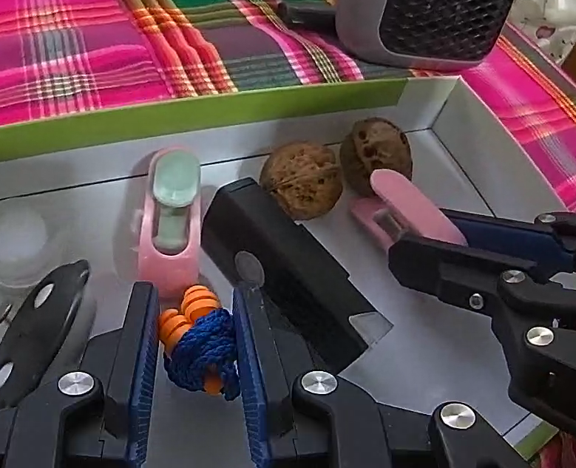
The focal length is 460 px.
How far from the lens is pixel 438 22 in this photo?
22.1cm

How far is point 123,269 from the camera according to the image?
0.461ft

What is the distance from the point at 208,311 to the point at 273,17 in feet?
0.69

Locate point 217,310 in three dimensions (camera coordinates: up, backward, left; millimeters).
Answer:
(-20, -118, 18)

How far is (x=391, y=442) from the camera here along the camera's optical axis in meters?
0.07

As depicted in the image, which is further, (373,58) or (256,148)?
(373,58)

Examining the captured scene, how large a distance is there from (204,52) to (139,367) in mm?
176

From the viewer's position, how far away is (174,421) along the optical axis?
120 mm

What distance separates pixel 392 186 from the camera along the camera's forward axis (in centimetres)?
16.0

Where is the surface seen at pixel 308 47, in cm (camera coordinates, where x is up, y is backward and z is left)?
(10.3, -24.1, -1.4)

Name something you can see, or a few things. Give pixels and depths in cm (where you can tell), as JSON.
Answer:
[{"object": "black bike light", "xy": [284, 269], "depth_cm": 12.8}, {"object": "pink clip", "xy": [402, 206], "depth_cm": 15.7}, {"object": "blue cord", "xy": [199, 339]}, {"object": "white jar", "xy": [18, 243], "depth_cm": 11.5}, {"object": "plaid cloth", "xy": [47, 32], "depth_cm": 20.0}, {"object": "black disc", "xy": [36, 336], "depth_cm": 8.9}]

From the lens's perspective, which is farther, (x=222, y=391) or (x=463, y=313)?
(x=463, y=313)

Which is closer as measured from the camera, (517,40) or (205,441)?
(205,441)

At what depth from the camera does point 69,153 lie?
13.7 centimetres

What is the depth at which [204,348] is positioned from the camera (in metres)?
0.11

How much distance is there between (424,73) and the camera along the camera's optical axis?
25.7 cm

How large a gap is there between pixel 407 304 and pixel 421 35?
0.483 feet

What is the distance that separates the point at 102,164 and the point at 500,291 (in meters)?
0.13
